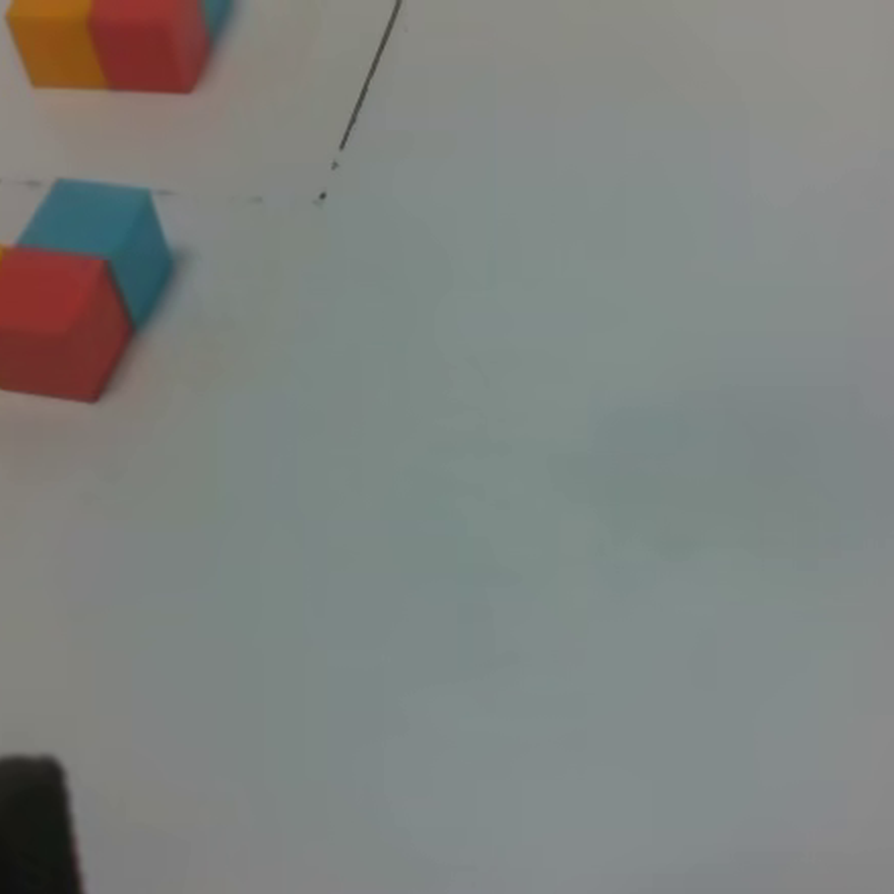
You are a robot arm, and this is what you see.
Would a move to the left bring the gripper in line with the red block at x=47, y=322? Yes.
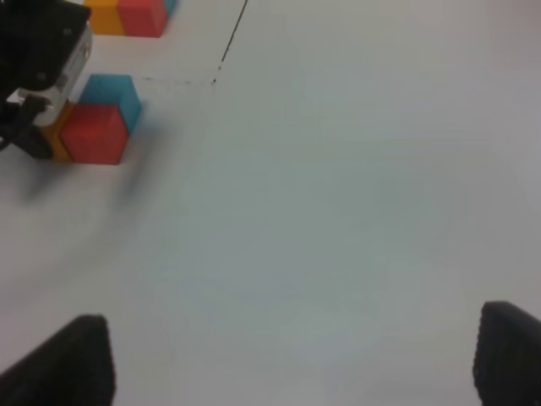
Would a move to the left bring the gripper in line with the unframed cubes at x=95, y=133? Yes.
